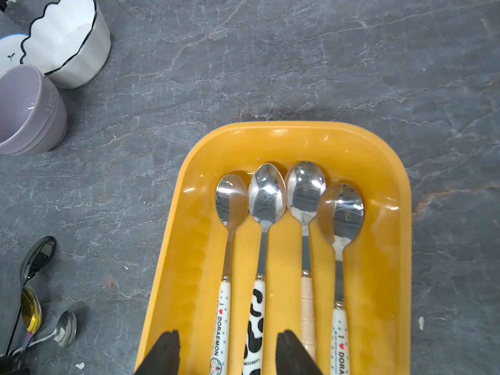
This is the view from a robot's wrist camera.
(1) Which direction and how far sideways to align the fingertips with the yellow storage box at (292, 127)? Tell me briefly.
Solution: Estimate: 4.9 cm right.
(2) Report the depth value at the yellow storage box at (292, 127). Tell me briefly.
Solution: Depth: 18.6 cm.
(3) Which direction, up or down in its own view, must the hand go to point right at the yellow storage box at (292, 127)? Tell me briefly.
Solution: It's up.
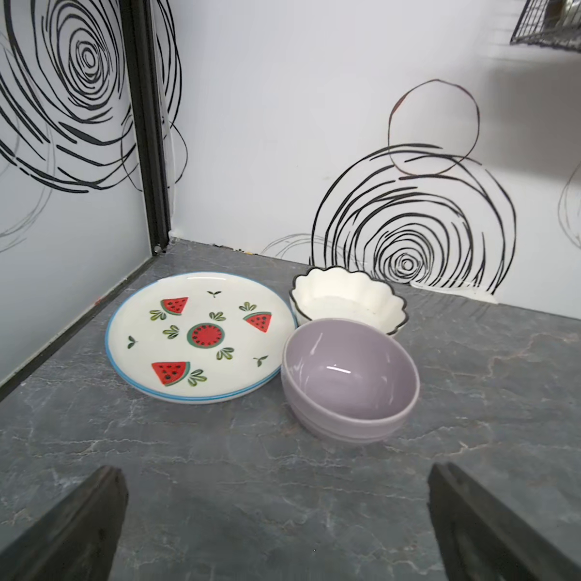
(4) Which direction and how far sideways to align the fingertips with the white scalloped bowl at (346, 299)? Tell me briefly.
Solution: Estimate: 9.9 cm right.
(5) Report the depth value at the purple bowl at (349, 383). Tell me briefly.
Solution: Depth: 31.0 cm.
